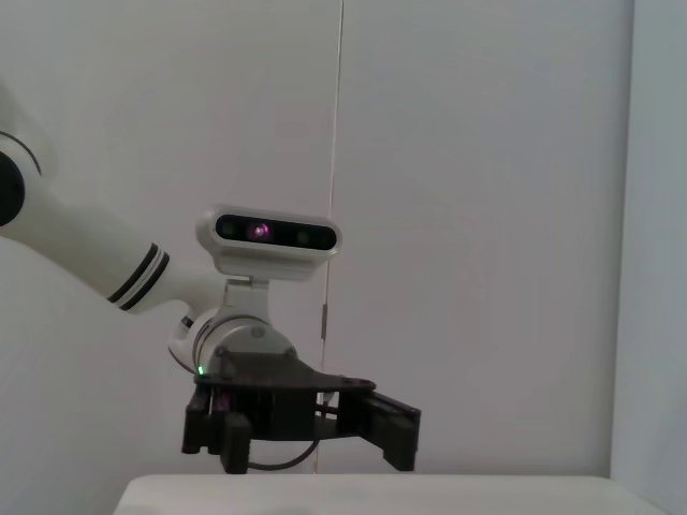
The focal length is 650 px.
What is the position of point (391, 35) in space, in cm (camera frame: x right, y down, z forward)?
(4.5, -25.1, 73.3)

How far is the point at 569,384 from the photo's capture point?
76.9 centimetres

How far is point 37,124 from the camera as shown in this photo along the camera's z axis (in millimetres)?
684

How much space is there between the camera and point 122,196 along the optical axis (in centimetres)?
70.1

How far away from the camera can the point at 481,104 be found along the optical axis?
29.48 inches

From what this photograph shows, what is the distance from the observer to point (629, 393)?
2.432 feet

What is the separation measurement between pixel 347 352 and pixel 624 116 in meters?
0.425

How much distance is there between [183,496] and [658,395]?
0.504 meters

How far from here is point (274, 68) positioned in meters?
0.717

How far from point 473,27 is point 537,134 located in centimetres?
14.2

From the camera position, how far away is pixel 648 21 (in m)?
0.738

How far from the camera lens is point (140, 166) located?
2.301ft

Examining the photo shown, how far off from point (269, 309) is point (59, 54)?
0.348m

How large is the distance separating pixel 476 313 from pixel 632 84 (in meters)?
0.323

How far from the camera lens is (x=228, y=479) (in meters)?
0.701

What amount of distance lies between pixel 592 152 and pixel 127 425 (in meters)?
0.608

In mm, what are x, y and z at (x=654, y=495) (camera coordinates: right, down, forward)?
(322, 250, 696)

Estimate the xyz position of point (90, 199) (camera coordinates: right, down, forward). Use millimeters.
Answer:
(-276, -64, 696)
